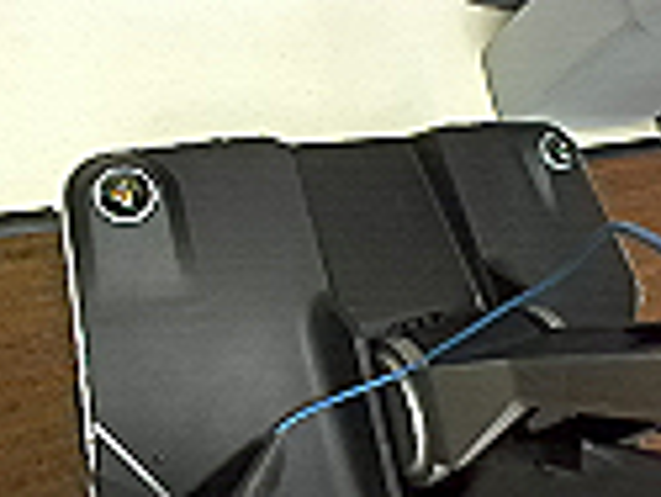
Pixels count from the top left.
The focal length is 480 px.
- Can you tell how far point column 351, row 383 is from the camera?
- 43.6 centimeters
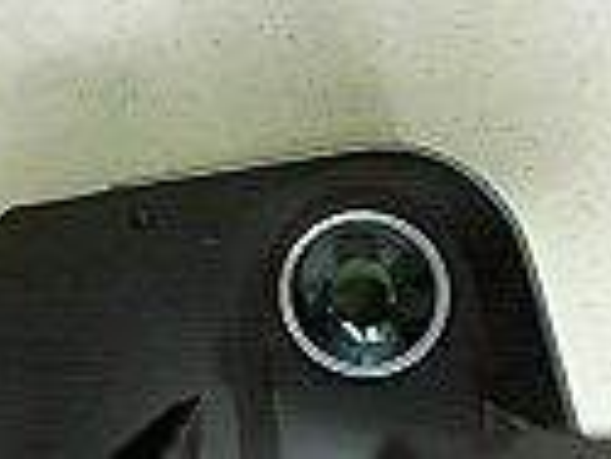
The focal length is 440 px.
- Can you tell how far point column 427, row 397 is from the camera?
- 13.8 centimeters
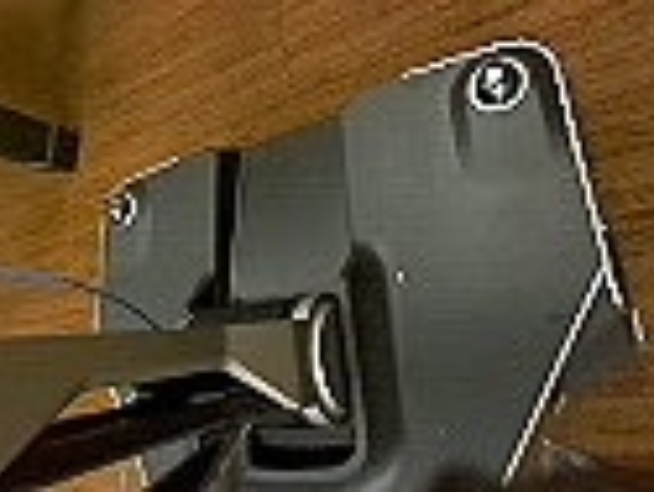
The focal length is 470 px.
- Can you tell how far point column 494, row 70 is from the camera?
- 46.3 centimeters
